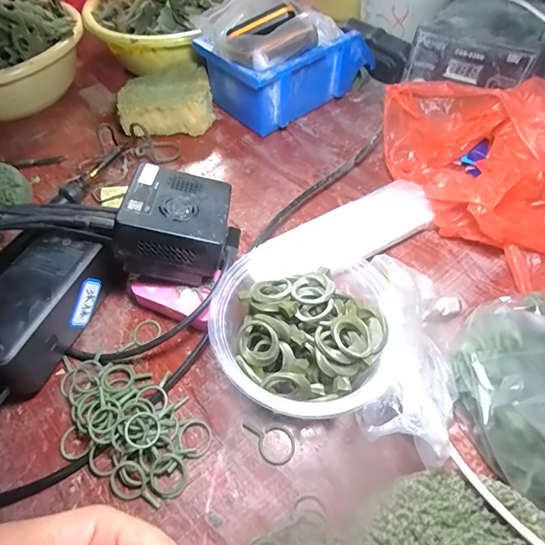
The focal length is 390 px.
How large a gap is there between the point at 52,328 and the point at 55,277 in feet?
0.117

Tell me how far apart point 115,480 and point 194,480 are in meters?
0.049

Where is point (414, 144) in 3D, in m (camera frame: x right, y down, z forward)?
(0.136, -0.124, 0.385)

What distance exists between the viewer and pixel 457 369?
269 millimetres

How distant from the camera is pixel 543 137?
0.335 m

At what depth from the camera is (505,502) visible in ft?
0.677

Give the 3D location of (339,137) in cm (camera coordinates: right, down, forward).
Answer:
(7.4, -15.2, 44.0)

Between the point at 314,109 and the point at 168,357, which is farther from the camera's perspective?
the point at 314,109

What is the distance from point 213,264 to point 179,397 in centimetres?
9.6

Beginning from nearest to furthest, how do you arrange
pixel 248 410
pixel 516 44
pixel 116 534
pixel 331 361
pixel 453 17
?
pixel 116 534 → pixel 331 361 → pixel 248 410 → pixel 516 44 → pixel 453 17

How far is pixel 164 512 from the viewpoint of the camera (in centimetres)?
23.9

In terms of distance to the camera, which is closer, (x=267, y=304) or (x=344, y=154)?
(x=267, y=304)

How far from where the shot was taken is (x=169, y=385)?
0.906 ft

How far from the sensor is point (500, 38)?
1.226ft

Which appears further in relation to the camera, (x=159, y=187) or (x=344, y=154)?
(x=344, y=154)

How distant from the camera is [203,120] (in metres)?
0.435

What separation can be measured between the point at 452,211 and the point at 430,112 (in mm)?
128

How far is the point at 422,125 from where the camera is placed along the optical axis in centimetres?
38.4

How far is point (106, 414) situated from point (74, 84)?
1.559 feet

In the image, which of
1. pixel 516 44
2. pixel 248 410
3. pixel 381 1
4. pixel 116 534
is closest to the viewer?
pixel 116 534

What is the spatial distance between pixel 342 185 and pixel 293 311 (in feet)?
0.624

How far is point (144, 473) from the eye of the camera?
0.803 feet

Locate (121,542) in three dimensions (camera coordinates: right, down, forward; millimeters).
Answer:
(-74, 130, 196)
